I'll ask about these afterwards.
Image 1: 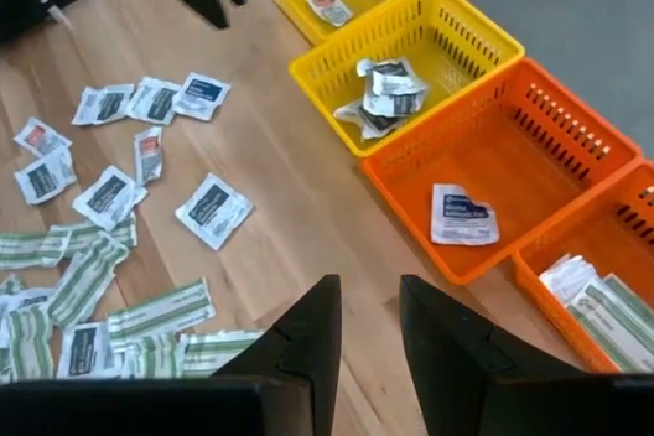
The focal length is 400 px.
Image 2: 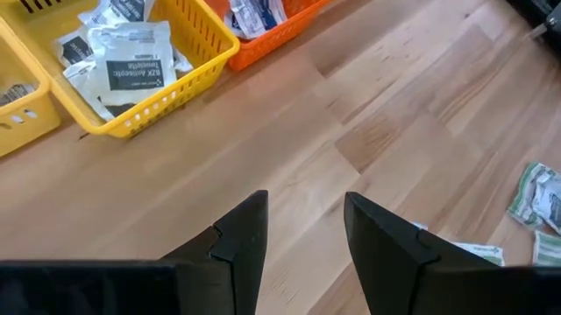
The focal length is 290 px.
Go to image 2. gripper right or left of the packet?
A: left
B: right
B
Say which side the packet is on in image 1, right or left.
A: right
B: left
A
